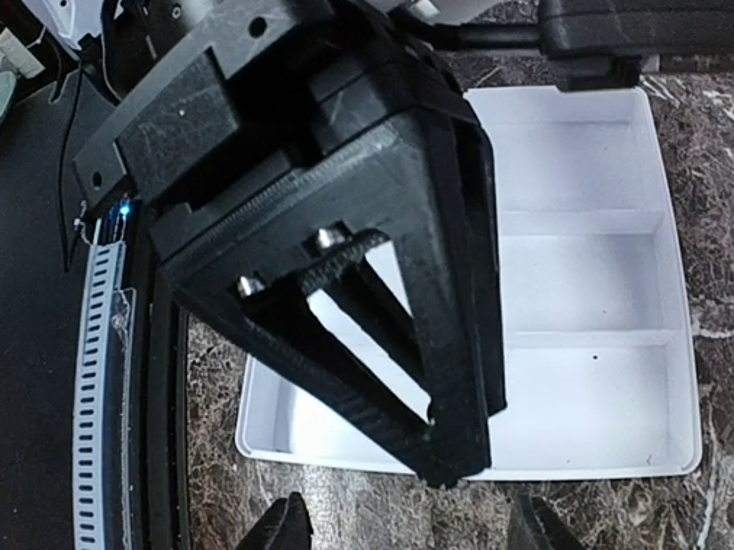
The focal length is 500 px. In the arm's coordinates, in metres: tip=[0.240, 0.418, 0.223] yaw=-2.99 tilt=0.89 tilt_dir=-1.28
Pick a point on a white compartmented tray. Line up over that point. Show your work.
White compartmented tray: at (599, 356)
Spot straight below the gripper: (468, 495)
Gap right in the image ≈ 0.087 m
Gap up in the image ≈ 0.082 m
Image right, in the arm's axes = (cos(yaw), sin(yaw)) = (cos(-2.99), sin(-2.99)) = (-0.989, -0.151)
Image up, in the arm's axes = (-sin(yaw), cos(yaw)) = (0.151, -0.989)
Move = gap right × image right + gap up × image up = 0.087 × (-0.989, -0.151) + 0.082 × (0.151, -0.989) = (-0.074, -0.094) m
Goal = tip + move = (0.240, 0.418) + (-0.074, -0.094) = (0.166, 0.324) m
Length of the move = √((-0.074)² + (-0.094)²) = 0.120 m
Lined up before the move (within 0.02 m)? 0.120 ≥ 0.02, so no
